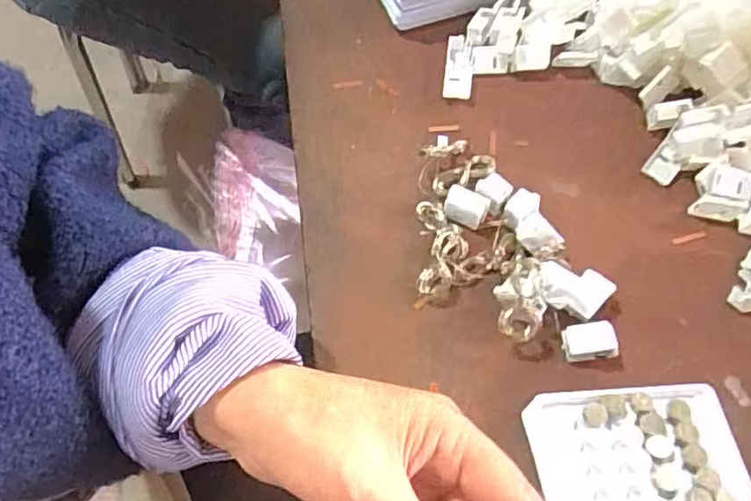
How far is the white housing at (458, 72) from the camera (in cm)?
43.5
